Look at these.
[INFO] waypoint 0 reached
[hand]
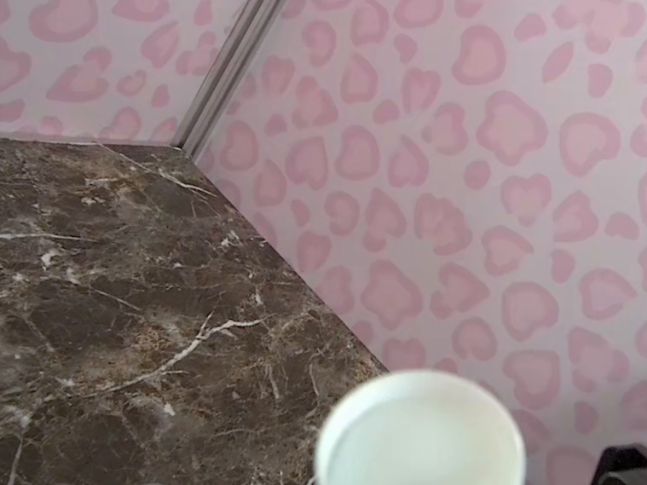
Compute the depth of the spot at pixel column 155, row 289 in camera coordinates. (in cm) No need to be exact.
60 centimetres
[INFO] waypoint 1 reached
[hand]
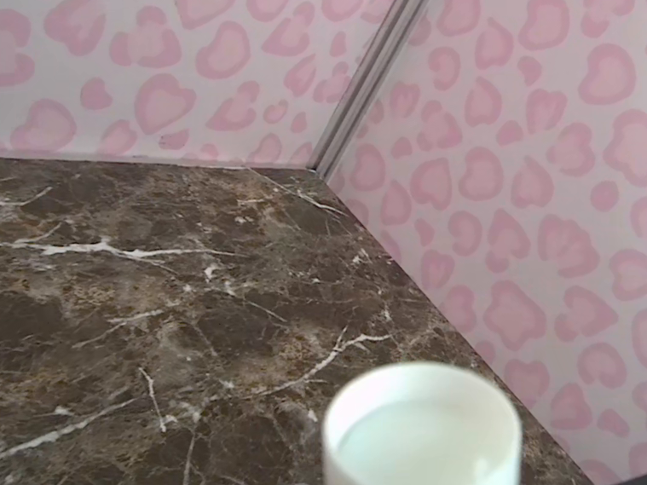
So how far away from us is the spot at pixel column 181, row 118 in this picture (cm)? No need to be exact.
72 centimetres
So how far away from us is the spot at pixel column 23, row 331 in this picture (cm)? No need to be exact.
45 centimetres
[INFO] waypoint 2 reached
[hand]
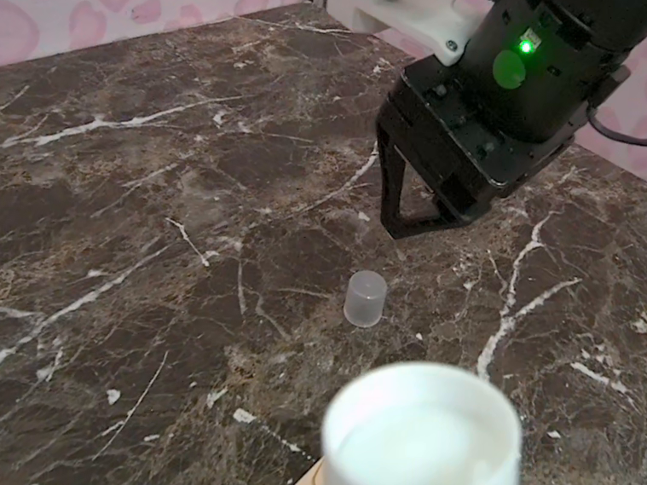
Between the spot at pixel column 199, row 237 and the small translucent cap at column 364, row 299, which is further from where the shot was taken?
the spot at pixel column 199, row 237
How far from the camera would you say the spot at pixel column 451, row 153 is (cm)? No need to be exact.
24 centimetres
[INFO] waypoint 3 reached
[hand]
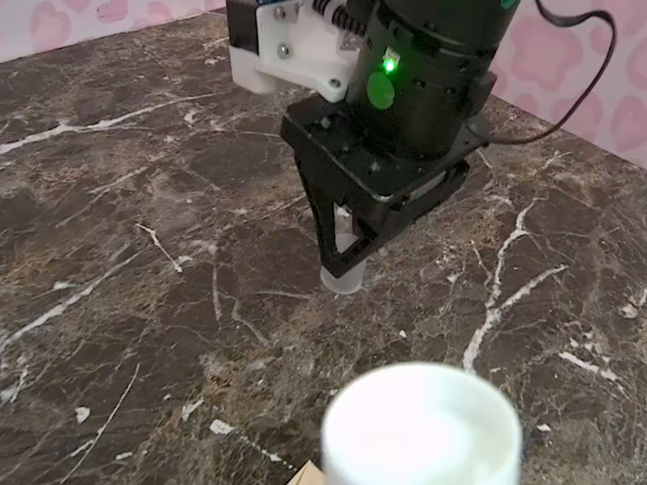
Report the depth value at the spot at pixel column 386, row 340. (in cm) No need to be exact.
37 centimetres
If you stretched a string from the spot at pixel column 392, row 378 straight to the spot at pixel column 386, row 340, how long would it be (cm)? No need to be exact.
30 centimetres
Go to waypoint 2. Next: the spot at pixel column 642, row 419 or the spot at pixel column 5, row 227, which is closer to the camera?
the spot at pixel column 642, row 419
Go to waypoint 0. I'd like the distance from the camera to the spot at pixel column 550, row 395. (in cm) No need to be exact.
69 centimetres
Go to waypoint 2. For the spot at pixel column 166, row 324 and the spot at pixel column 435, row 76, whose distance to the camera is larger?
the spot at pixel column 166, row 324
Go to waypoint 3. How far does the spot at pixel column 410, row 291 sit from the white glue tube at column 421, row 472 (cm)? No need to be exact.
34 centimetres
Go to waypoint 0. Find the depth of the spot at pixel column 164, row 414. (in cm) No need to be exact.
49 centimetres
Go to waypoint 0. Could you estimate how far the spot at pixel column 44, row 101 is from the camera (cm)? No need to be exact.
70 centimetres
